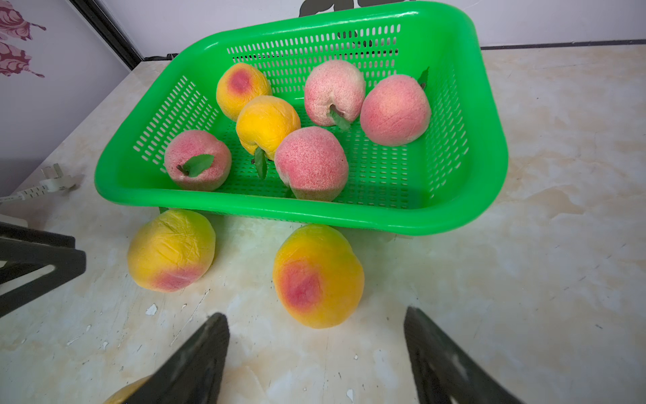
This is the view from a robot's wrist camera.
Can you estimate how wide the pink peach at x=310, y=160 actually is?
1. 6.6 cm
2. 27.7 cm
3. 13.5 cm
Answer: 1
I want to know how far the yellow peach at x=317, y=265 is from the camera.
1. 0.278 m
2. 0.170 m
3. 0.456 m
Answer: 2
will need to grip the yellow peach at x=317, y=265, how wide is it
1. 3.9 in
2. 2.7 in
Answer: 2
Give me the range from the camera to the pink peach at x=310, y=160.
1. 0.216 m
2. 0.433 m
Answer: 1
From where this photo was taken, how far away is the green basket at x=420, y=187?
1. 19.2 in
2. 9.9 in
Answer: 2
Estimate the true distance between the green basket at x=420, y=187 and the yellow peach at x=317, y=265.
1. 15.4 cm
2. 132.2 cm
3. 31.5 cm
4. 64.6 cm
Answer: 1
